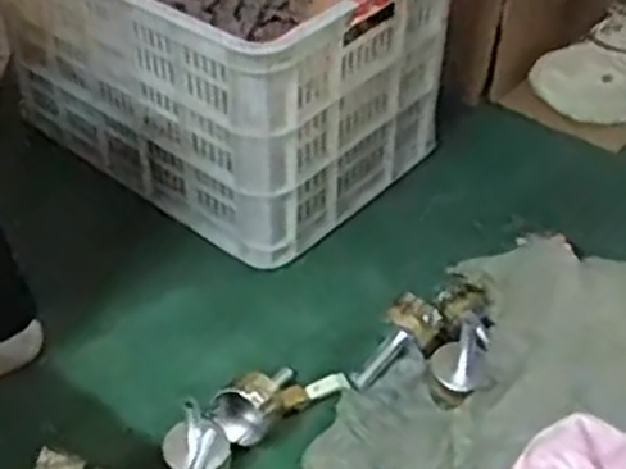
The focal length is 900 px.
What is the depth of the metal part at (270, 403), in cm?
89.7
